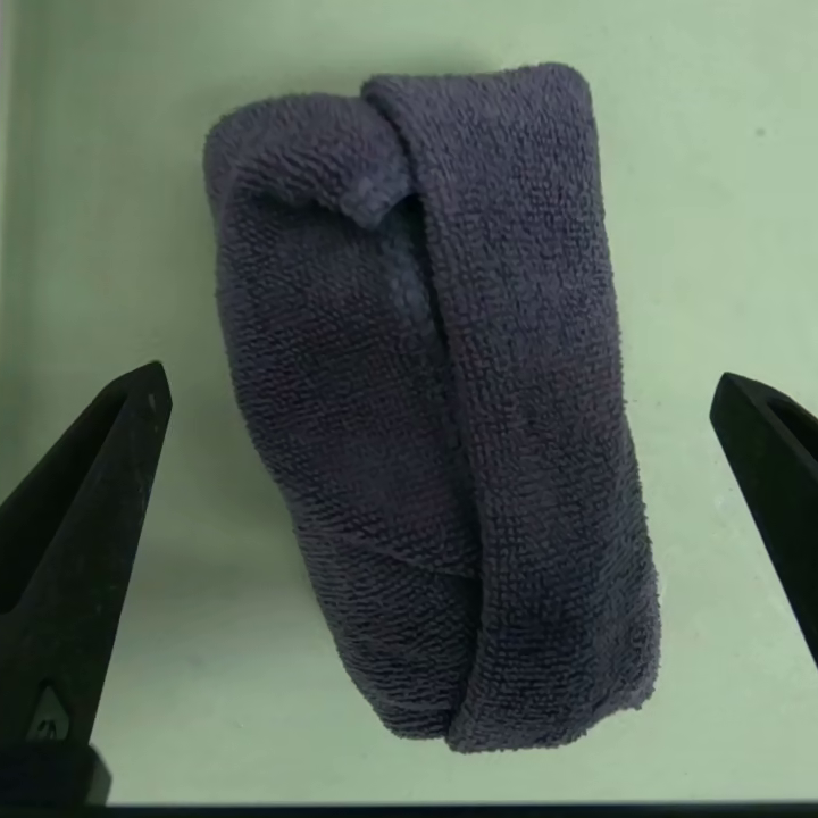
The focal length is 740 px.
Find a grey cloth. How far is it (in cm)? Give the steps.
Pixel: (415, 288)
Edges: (387, 77), (478, 750)
Apparent size = sqrt((478 - 387)^2 + (750 - 77)^2) = 679 px
Physical size: about 10.8 cm
Depth = focal length * physical size / apparent size = 740 * 10.8 / 679 = 11.8 cm
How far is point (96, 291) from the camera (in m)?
0.153
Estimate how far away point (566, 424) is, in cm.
11.1
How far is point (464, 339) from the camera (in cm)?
10.6
